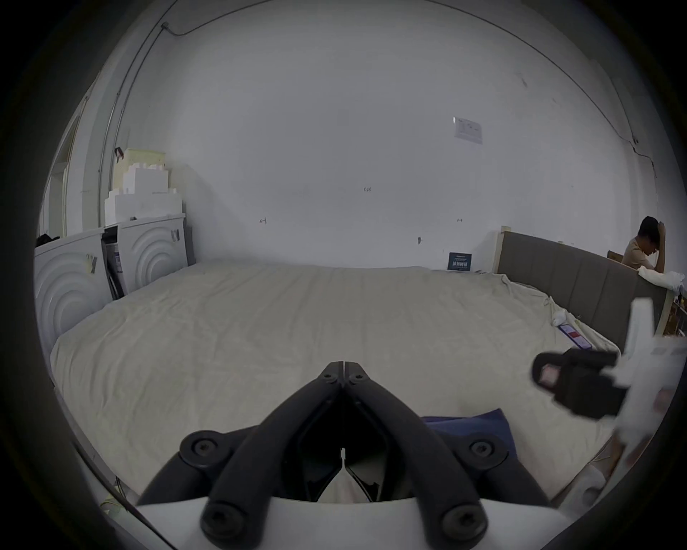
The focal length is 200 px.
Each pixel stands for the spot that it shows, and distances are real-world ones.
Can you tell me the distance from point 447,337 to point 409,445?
53.8 cm

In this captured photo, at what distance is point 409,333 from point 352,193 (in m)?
0.891

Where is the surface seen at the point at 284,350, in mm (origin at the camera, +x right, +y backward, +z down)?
(-137, -434, 173)

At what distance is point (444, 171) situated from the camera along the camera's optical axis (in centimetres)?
105.4

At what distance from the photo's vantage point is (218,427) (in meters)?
0.222

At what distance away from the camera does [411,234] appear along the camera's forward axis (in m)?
1.182

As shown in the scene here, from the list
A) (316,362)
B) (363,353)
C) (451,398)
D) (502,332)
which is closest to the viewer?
(451,398)

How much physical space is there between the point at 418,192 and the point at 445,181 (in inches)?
8.01

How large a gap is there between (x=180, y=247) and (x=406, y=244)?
58.93 inches

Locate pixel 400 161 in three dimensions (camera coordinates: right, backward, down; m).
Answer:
(0.336, -1.057, -0.682)

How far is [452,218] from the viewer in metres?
1.136

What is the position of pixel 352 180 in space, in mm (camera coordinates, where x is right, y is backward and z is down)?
(50, -1108, -560)

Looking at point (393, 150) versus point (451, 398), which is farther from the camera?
point (393, 150)

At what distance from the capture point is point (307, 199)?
1151 millimetres

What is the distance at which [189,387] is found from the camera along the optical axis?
0.911 ft

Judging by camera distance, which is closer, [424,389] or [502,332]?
[424,389]

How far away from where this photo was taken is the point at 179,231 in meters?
1.047

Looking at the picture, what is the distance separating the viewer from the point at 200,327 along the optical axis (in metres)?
0.470

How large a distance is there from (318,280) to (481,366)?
2.334 feet

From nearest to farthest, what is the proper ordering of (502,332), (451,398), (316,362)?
(451,398)
(316,362)
(502,332)

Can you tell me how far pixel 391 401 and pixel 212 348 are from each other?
1.597 feet

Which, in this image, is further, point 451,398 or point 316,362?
point 316,362

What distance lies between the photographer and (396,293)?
0.788 meters
